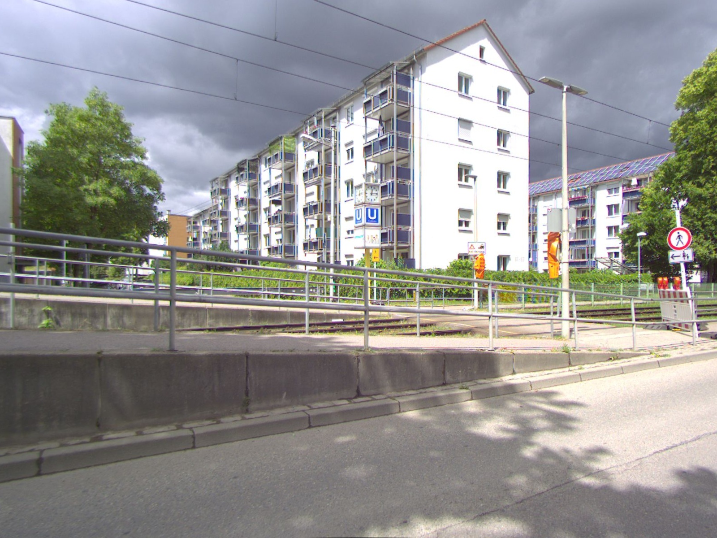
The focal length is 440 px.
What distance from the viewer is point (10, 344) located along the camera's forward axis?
3711 millimetres

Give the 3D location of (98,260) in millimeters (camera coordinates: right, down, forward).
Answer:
(-22567, -689, 38649)

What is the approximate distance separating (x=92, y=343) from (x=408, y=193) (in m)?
24.3

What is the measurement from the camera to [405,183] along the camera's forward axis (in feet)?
89.0

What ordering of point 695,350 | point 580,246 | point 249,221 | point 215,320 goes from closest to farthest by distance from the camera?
1. point 695,350
2. point 215,320
3. point 249,221
4. point 580,246

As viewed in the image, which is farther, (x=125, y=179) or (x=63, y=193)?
(x=125, y=179)

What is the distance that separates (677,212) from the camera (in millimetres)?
33689

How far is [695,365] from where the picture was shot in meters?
6.88

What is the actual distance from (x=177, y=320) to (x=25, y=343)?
328 inches

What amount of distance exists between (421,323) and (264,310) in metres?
4.63

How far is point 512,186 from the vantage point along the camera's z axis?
3093 cm

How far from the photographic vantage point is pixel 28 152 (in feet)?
91.2

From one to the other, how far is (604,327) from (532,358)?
6.06 m

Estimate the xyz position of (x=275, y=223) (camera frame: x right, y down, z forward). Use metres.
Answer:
(-8.08, -4.24, 43.19)

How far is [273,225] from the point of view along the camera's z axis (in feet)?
151

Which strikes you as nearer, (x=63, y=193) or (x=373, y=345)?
(x=373, y=345)

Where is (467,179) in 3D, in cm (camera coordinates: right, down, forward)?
(710, -557, 2859)

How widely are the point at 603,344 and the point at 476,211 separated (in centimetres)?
2239

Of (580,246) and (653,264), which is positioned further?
(580,246)

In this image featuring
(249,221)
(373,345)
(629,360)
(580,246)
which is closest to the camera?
(373,345)

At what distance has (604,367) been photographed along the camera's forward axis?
6.38 metres

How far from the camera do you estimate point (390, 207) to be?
1166 inches

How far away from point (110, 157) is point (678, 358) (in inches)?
1212
